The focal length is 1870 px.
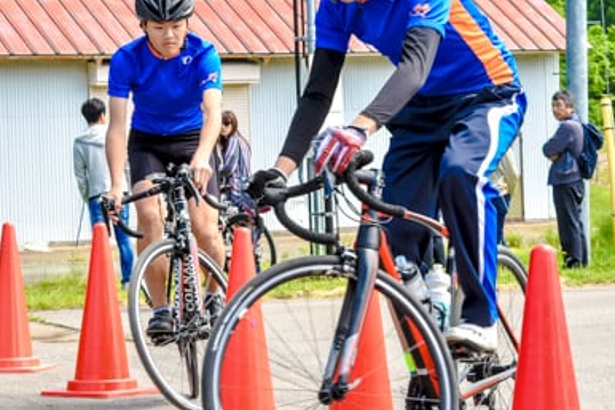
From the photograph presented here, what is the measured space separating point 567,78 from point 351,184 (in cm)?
1493

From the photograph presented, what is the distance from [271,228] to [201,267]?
2277cm

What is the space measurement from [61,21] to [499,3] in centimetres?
873

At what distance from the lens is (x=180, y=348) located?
911 cm

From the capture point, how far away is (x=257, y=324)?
585 cm

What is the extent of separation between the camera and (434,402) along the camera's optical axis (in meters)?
5.98

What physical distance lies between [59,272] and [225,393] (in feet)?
54.9

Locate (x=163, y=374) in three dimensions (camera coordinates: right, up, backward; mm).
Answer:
(-691, -809, -8968)

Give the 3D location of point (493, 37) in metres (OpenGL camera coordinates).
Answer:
(0.65, 0.59, -6.54)

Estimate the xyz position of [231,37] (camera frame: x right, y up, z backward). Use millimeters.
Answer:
(-1297, 2866, -31948)

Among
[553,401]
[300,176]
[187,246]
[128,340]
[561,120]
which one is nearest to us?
[553,401]

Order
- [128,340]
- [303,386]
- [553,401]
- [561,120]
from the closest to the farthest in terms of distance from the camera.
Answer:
[553,401], [303,386], [128,340], [561,120]

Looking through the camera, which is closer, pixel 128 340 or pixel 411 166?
pixel 411 166

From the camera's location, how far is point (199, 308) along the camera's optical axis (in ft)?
30.1

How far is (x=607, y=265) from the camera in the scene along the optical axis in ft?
63.4

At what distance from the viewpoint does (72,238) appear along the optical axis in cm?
3088

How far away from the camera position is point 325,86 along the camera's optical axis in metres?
6.34

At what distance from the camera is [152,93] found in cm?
962

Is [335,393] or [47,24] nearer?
[335,393]

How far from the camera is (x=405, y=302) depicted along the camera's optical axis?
19.2 ft

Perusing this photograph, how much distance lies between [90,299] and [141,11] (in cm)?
158

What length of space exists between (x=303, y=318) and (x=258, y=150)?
2565 cm
